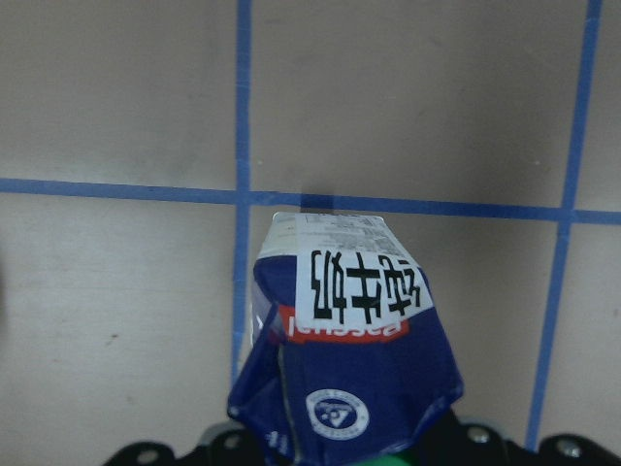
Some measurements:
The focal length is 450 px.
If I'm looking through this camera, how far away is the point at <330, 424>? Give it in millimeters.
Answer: 119 mm.
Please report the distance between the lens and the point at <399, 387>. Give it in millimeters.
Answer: 133 mm.
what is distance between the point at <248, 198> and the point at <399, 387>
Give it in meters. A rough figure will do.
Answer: 0.22 m.
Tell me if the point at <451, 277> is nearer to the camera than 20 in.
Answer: Yes.
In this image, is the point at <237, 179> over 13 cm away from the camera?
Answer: Yes.
